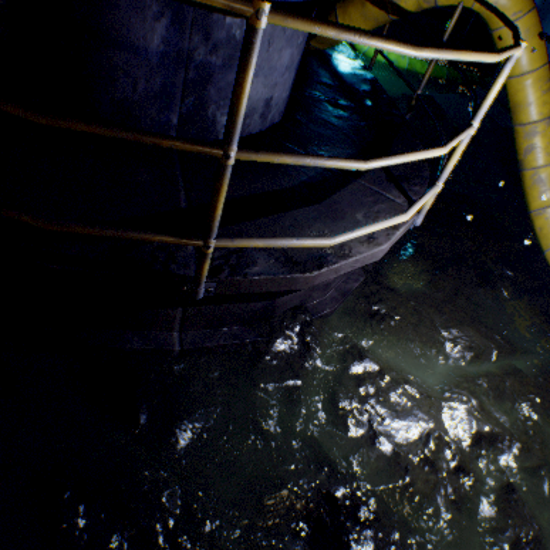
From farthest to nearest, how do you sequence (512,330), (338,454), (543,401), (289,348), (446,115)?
1. (446,115)
2. (512,330)
3. (543,401)
4. (289,348)
5. (338,454)

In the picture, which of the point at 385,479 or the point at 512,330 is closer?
the point at 385,479

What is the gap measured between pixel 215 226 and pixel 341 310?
1.81 metres

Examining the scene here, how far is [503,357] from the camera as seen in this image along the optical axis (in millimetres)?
3628

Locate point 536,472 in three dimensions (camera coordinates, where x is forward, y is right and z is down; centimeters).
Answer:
(289, 174, 131)

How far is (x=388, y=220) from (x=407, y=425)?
1.25m

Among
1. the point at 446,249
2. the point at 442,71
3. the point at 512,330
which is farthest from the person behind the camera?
the point at 442,71

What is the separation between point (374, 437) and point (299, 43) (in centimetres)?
282

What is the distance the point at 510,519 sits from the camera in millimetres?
2551

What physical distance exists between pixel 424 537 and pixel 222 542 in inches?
44.0

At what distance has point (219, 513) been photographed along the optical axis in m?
2.35

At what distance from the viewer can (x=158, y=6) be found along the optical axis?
2.63m

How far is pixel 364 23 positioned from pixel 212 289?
3673mm

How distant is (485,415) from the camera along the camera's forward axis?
3055mm

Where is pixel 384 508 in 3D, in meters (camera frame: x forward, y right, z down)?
(2.48, 0.61, 1.30)

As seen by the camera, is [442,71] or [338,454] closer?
[338,454]

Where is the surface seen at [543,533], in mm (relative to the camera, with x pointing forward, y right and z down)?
(2618, 1623, 1562)

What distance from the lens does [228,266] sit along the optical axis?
238 cm

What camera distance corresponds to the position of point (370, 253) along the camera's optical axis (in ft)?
9.27

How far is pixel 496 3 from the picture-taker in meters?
3.94

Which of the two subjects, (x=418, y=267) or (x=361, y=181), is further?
(x=418, y=267)

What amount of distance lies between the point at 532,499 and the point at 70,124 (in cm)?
327

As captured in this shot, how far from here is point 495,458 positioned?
9.49ft
